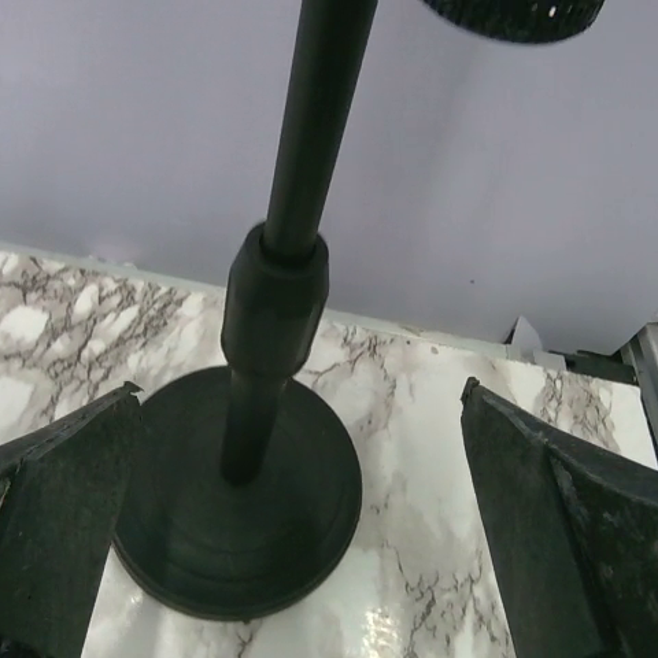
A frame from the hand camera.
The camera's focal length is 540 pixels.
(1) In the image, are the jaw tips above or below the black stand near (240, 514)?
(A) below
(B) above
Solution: (B)
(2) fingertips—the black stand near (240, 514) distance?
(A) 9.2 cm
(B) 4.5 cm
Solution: (A)
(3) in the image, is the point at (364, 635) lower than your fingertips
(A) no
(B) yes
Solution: (B)
